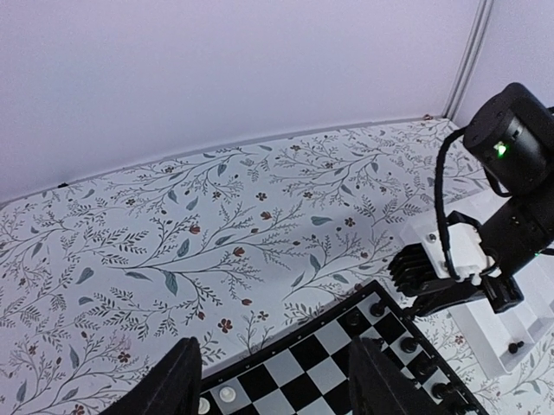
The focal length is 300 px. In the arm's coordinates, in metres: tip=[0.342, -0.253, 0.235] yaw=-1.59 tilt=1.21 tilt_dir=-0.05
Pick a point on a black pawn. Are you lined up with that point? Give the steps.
Black pawn: at (377, 309)
Spot straight below the gripper: (258, 403)
Error right in the image: about 0.138 m
Error up in the image: about 0.104 m
Image right, in the arm's axes = (cos(yaw), sin(yaw)) = (cos(-1.59), sin(-1.59)) = (-0.019, -1.000)
Image up, in the arm's axes = (-sin(yaw), cos(yaw)) = (1.000, -0.019)
Move = error right * image right + error up * image up = 0.138 * (-0.019, -1.000) + 0.104 * (1.000, -0.019) = (0.101, -0.140) m
Target = tip + move = (0.342, -0.253) + (0.101, -0.140) = (0.443, -0.393) m
Distance to move = sqrt(0.101^2 + (-0.140)^2) = 0.173 m
Lined up (within 0.02 m)? 0.173 >= 0.02, so no
